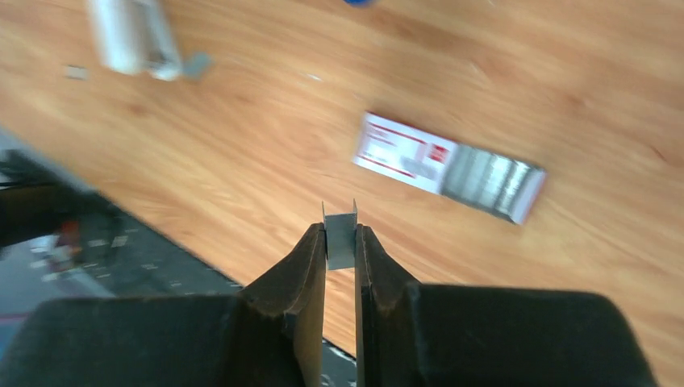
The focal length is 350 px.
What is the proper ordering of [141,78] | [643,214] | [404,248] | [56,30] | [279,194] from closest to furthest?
[643,214] < [404,248] < [279,194] < [141,78] < [56,30]

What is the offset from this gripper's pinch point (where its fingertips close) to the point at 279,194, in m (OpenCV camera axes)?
(-0.046, -0.015, 0.154)

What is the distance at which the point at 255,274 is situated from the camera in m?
0.334

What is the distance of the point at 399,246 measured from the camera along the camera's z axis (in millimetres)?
272

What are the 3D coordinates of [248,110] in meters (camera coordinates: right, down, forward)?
(-0.078, -0.070, 0.296)

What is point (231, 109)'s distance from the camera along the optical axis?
30.2cm

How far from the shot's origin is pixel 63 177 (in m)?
0.414

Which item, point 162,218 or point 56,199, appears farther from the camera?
point 56,199

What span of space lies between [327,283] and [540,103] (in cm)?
21.2

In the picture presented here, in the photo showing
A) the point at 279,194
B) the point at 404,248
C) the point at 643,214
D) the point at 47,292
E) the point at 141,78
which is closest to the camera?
the point at 643,214

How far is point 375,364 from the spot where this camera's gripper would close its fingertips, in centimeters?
9.1

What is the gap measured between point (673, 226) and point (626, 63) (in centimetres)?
10.0

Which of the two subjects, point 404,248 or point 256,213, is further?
point 256,213

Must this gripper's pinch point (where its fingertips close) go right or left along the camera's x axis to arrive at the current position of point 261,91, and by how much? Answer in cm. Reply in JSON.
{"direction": "left", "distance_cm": 5.8}

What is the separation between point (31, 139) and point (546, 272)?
1.855 ft

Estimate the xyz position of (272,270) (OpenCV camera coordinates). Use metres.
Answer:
(-0.018, 0.022, 0.095)

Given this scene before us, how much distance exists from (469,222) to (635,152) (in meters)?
0.104

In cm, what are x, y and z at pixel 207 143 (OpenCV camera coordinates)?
(-12.1, -4.4, 32.1)

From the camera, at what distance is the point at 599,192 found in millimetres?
214

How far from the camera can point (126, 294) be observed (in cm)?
40.9

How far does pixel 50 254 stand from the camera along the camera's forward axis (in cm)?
44.5

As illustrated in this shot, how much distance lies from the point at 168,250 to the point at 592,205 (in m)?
0.380

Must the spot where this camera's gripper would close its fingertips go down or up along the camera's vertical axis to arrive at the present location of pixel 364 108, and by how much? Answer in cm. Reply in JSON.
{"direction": "up", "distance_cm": 8.0}

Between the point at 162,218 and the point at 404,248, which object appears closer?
the point at 404,248

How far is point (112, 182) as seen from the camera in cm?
38.3

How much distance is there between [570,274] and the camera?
23.0 cm

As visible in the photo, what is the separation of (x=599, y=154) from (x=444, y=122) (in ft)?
0.310
